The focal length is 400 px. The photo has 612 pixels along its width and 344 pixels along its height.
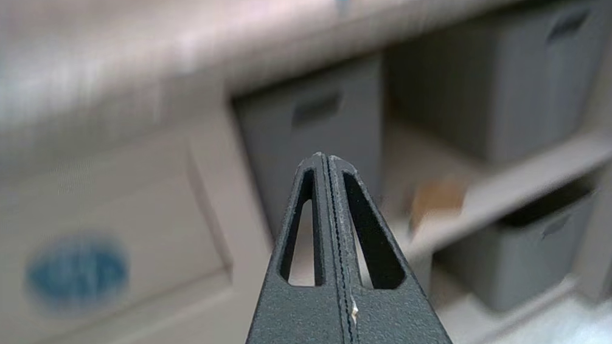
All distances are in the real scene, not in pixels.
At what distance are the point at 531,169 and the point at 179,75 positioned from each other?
71.7cm

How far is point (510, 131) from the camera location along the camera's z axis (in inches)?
29.56

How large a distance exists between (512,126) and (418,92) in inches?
8.96

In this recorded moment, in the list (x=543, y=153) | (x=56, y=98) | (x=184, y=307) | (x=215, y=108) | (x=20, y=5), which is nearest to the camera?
(x=56, y=98)

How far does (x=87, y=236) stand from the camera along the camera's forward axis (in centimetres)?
40.6

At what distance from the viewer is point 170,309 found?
496mm

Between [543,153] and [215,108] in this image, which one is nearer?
[215,108]

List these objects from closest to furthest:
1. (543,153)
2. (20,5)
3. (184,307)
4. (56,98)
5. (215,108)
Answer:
1. (56,98)
2. (215,108)
3. (184,307)
4. (20,5)
5. (543,153)

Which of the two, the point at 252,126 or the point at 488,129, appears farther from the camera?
the point at 488,129

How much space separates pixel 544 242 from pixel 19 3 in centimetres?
107.6

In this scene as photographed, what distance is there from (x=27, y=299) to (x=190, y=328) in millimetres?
195

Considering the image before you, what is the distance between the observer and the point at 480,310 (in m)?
0.984

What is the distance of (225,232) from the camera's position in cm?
47.2

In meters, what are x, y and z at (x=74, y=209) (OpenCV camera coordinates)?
(-0.231, 0.038, 0.384)

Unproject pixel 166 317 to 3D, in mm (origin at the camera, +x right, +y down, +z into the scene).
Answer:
(-179, 186, 493)

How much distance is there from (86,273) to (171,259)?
93 mm

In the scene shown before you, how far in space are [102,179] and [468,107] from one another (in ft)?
2.172

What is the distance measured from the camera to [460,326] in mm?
960

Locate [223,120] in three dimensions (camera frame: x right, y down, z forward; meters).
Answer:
(-0.084, -0.053, 0.401)

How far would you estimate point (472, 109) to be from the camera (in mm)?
767

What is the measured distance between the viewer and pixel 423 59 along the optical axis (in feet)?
2.799

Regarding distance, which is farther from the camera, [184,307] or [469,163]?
[469,163]

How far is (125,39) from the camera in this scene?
0.380 metres
